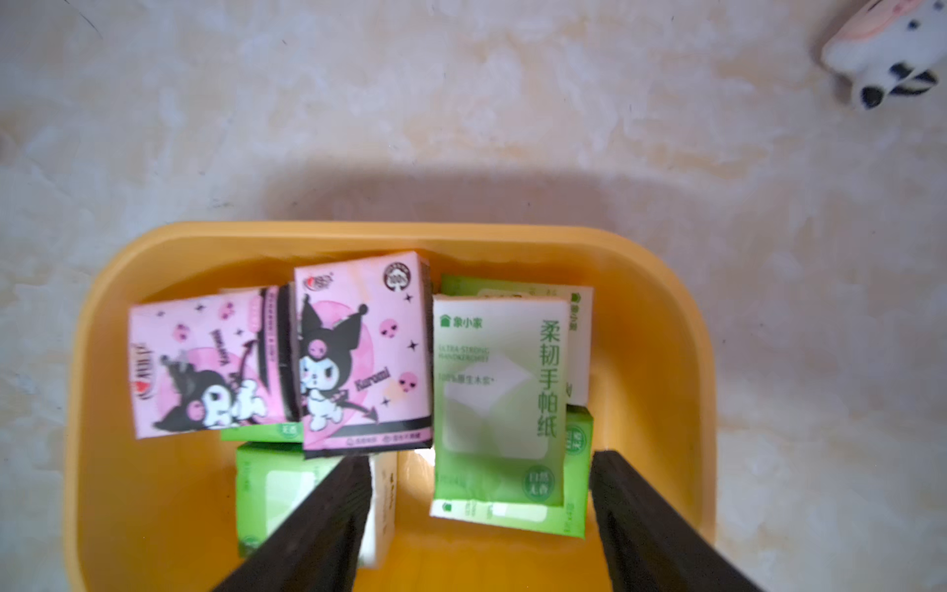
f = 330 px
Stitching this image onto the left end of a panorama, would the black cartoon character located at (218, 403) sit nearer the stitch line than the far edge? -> No
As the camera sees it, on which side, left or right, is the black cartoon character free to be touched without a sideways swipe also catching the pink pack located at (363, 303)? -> Left
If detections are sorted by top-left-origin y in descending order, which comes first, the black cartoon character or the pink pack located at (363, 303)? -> The black cartoon character
